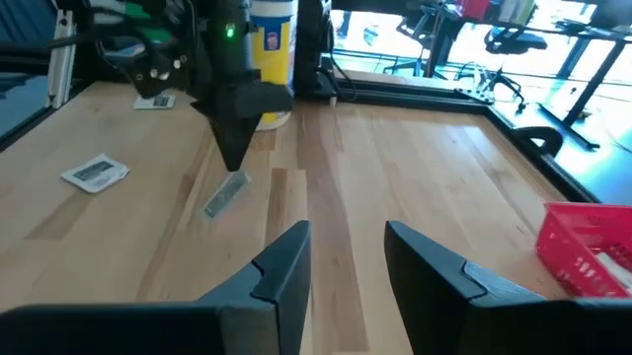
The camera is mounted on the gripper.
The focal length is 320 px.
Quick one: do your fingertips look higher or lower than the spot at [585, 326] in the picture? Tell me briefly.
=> In the picture, the fingertips appear higher than the spot at [585, 326].
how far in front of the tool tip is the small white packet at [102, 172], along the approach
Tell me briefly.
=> Still 9.6 inches.
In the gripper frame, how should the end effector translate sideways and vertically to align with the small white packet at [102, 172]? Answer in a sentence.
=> Go 10.2 inches left and 2.5 inches down.
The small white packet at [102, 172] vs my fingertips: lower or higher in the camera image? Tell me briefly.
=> In the camera image, the small white packet at [102, 172] appears higher than the fingertips.
